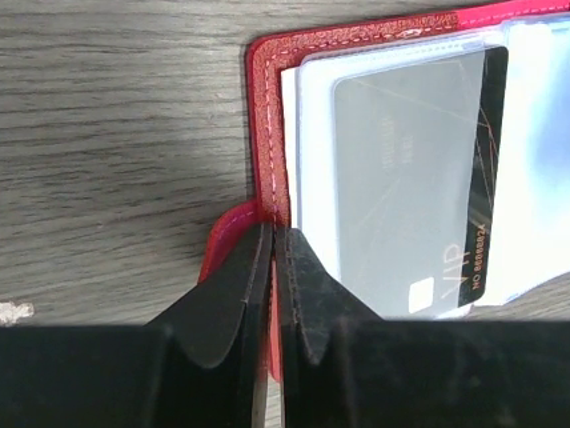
how far ahead along the gripper direction is the red card holder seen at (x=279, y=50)
Use m. Leave out the unit. -> 0.024
how far left-right is the red card holder relative to the hand
Use m. Leave out the unit. Positive means right. -> 0.003
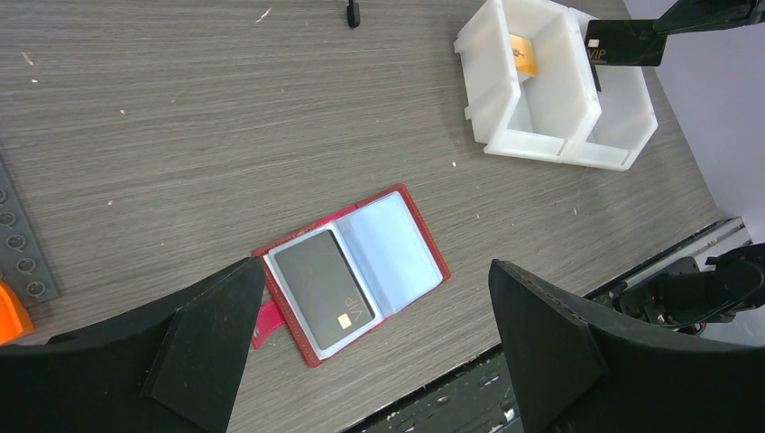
how far ahead along the gripper direction is the red card holder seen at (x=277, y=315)
Use m. Leave out the unit. -> 0.055
how far left-right is the dark grey credit card seen at (x=311, y=262) relative to the hand
Use m. Leave out the unit. Count right as positive. -> -0.054
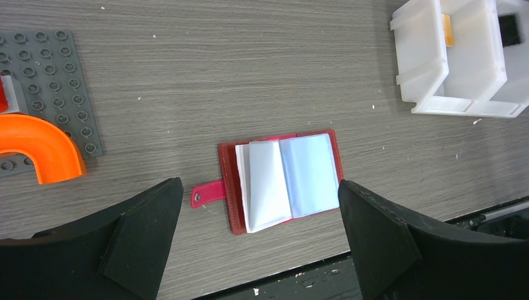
how far ahead along the gripper direction is the small red folding card holder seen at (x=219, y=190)
Use m. Leave out the unit. -> 0.078
how far left-right is the small red folding card holder relative to the hand
Use m. Leave out the unit. Count right as positive. -> -0.047
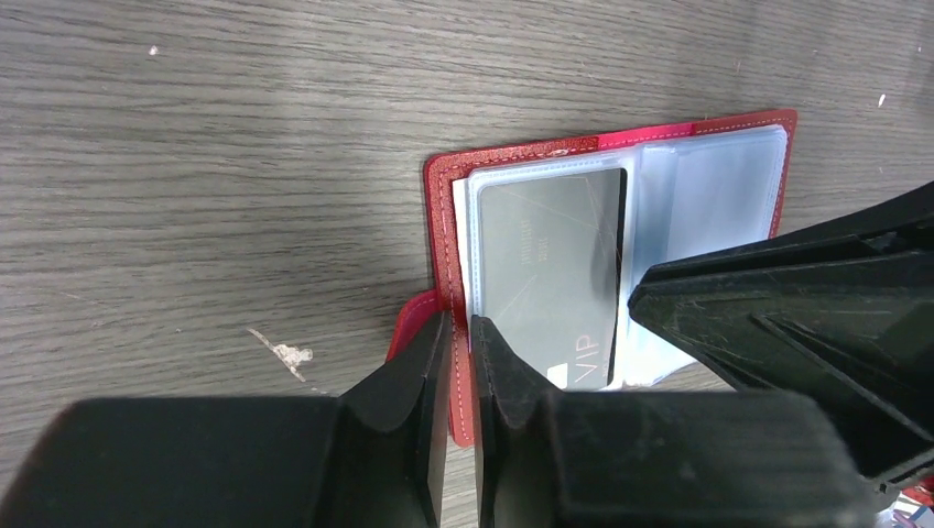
how far ahead along the gripper direction is the dark grey credit card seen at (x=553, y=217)
Use m. Leave out the unit. -> 0.027
how far left-right is the dark grey credit card relative to the hand
Use m. Leave out the unit. Positive means right. -> 0.031
